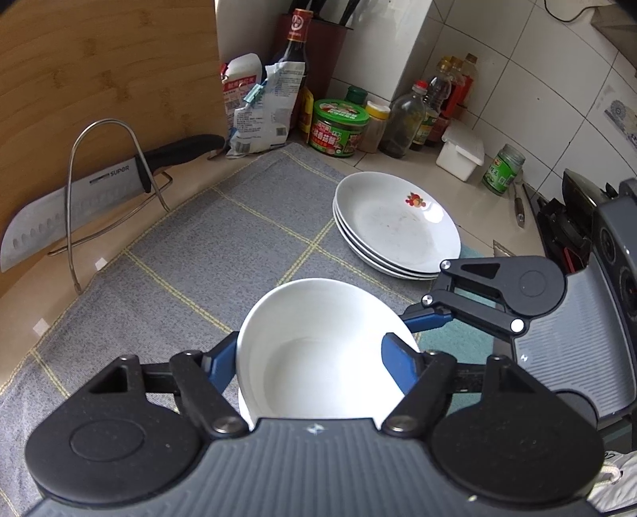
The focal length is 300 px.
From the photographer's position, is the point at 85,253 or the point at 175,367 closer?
the point at 175,367

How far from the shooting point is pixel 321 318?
183mm

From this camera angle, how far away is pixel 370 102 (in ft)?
1.672

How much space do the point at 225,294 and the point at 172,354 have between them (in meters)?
0.081

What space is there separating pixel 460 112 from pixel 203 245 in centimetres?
82.5

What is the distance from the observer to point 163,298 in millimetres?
261

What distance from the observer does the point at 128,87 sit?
0.700ft

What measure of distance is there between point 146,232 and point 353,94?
17.73 inches

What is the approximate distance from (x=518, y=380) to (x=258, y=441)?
0.261 ft

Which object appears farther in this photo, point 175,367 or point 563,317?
point 563,317

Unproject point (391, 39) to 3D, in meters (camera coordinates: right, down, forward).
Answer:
(0.149, -0.439, 0.433)

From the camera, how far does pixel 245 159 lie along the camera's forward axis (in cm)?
44.0

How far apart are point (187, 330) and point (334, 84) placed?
1.851ft

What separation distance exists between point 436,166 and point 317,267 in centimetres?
46.9

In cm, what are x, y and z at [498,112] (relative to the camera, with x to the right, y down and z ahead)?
(60.6, -51.2, 74.0)

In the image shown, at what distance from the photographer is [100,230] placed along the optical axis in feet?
0.885

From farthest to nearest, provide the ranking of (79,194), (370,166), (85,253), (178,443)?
(370,166), (85,253), (79,194), (178,443)

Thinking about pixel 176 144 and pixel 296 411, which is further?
pixel 176 144

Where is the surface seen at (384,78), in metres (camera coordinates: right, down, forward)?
(0.140, -0.380, 0.496)

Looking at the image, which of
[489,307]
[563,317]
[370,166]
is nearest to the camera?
[563,317]

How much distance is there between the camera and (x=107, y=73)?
0.184 metres

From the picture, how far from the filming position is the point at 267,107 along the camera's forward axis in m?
0.407

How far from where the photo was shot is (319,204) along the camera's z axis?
409 mm
